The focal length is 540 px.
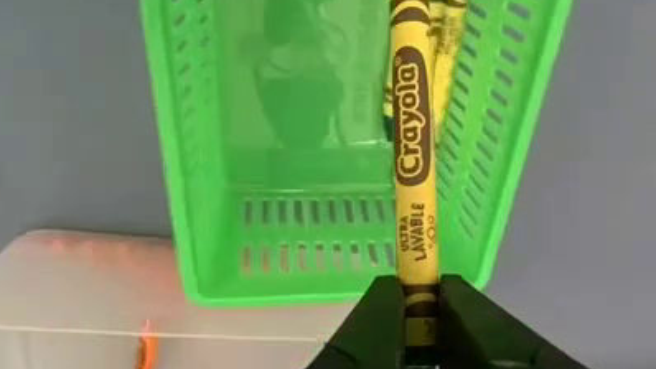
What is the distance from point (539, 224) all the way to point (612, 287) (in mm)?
74

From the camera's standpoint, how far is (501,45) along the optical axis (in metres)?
0.171

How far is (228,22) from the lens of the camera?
0.636 ft

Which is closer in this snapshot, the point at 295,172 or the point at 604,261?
the point at 295,172

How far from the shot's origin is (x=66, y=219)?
0.767 ft

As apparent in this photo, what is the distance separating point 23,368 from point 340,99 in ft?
0.688

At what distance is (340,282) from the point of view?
200mm

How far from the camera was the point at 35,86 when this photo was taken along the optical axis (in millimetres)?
203

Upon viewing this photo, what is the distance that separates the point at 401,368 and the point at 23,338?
0.259 meters

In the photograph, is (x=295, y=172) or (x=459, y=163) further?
(x=295, y=172)

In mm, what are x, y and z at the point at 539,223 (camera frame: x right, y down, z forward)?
(106, 19, 259)

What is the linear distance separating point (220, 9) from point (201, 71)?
26 millimetres

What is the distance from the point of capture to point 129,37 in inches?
7.72

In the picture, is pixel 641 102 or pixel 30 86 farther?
pixel 641 102

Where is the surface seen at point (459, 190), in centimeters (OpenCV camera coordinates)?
(5.1, 0.2, 20.6)

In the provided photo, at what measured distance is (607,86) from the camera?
0.222m

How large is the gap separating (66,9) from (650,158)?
251 millimetres

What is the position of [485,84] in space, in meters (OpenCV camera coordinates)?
(0.054, -0.034, 0.182)

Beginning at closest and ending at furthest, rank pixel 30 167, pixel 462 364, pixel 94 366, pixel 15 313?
1. pixel 462 364
2. pixel 15 313
3. pixel 30 167
4. pixel 94 366

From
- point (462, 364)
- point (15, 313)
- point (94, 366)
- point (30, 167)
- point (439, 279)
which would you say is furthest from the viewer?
point (94, 366)

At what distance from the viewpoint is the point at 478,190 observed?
0.192m

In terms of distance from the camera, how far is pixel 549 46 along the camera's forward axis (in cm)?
15.0

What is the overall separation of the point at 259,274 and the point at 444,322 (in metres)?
0.121
